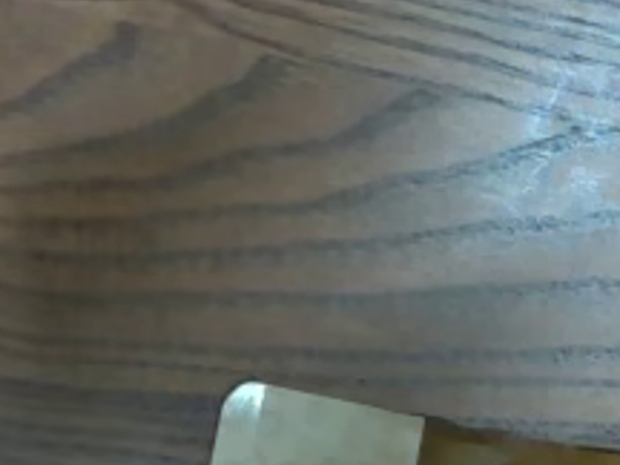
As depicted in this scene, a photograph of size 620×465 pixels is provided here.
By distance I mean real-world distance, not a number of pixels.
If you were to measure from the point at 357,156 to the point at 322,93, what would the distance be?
15 mm

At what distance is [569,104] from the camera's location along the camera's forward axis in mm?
192

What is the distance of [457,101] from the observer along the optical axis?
0.635 ft

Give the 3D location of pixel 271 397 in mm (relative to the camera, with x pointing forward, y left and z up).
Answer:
(201, 8, -36)

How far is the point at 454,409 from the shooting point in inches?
7.88

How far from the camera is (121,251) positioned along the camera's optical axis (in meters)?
0.20

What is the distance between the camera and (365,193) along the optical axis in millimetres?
197

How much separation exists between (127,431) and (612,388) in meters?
0.11

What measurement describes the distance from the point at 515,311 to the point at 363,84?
57 mm

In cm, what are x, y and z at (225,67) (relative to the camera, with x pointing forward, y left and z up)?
(19.6, 1.7, 3.3)

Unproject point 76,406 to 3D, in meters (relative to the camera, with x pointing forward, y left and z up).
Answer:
(0.205, 0.052, -0.039)

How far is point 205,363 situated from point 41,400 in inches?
1.50

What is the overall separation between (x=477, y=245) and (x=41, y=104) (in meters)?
0.10

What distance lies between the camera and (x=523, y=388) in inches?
7.83

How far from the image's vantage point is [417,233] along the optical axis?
197 mm

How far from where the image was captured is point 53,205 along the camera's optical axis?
0.20 meters

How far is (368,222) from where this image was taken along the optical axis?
0.20 meters

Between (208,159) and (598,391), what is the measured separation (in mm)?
97
